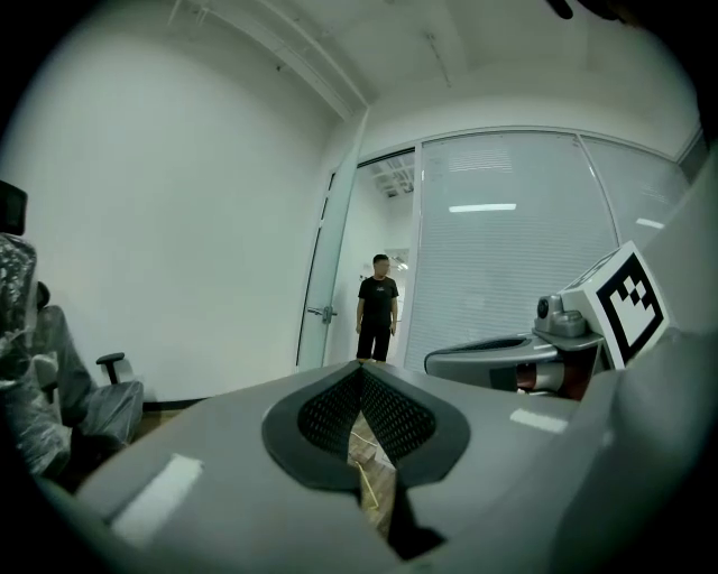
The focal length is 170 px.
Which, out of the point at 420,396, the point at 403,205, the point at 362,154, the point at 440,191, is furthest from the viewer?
the point at 403,205

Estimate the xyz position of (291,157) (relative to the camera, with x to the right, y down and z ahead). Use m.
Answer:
(-0.611, -1.143, 1.244)

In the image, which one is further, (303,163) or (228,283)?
(303,163)

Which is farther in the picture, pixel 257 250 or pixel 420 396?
pixel 257 250

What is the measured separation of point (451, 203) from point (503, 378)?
986 mm

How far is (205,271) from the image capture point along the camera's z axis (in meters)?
0.855

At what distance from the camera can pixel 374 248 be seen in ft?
7.824

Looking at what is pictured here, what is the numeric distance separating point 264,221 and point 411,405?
1422mm

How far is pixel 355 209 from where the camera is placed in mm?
2015

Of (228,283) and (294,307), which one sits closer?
(228,283)

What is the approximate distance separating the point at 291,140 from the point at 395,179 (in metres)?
1.444

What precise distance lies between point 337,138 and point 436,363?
2.157 m

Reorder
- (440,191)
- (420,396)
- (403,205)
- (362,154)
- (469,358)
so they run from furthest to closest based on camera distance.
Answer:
(403,205) > (362,154) > (440,191) > (469,358) > (420,396)

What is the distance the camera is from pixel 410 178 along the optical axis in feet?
6.610

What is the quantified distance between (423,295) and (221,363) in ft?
4.566

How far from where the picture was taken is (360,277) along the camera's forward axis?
2192 millimetres

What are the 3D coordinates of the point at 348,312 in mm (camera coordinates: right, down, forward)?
(-137, 337, 2056)

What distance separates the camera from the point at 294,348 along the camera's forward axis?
139.9 centimetres

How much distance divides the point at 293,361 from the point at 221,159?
5.535 ft

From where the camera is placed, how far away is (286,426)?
45mm

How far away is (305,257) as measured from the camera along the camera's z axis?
145.7cm

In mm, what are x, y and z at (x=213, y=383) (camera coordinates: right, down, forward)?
(-1020, 697, 865)

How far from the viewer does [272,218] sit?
3.911ft
